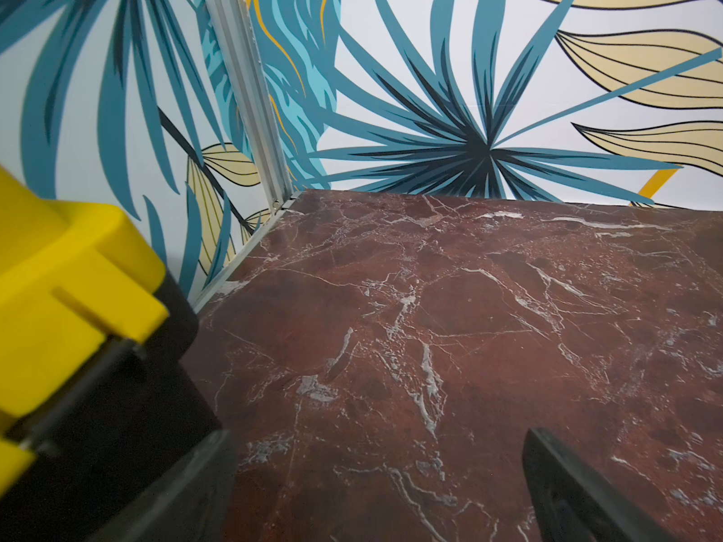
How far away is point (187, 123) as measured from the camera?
0.349 m

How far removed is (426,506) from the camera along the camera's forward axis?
166 millimetres

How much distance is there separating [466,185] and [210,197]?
1.124ft

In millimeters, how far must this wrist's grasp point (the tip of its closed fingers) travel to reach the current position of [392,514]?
103

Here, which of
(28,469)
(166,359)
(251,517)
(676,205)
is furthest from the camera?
(676,205)

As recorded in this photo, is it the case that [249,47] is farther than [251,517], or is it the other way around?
[249,47]

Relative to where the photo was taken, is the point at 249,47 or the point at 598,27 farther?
the point at 249,47

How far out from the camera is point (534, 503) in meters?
0.087

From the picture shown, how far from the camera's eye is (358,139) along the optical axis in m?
0.429

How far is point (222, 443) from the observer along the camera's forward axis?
3.61 inches

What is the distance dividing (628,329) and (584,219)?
6.15 inches

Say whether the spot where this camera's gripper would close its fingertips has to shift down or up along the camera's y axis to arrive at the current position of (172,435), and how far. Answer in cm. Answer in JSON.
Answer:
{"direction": "down", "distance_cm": 1.9}

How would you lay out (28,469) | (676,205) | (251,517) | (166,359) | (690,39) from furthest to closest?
(676,205) → (690,39) → (251,517) → (166,359) → (28,469)

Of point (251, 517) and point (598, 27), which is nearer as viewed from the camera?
point (251, 517)

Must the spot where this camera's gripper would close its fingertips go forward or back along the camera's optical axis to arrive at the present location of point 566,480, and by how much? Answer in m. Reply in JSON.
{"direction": "back", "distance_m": 0.023}

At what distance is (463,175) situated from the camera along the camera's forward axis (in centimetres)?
41.9

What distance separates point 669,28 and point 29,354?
0.494 m

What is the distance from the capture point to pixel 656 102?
0.313 meters

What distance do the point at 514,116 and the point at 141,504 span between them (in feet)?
1.426

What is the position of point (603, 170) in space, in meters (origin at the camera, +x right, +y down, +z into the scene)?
(0.306, -0.118, 0.364)

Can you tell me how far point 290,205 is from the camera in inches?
17.38

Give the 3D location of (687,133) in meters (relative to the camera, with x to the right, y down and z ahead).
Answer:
(0.367, -0.145, 0.319)

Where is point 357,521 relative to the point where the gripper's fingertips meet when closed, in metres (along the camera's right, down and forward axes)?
(-0.007, 0.077, 0.070)

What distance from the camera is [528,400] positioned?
0.201m

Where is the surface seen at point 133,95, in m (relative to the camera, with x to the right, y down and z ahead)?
(-0.207, -0.150, 0.288)

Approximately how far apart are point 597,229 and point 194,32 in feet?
1.623
